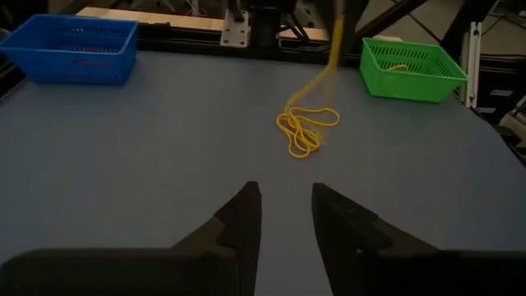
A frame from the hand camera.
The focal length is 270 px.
The axial distance from the jaws to the green basket near (424,82) is fourteen inches.
Counting only the direction the gripper points, the blue basket near (52,58) is ahead of the jaw tips by eleven inches.
Measured sideways from the fingers, the position of the green basket near (424,82) is ten inches to the right.
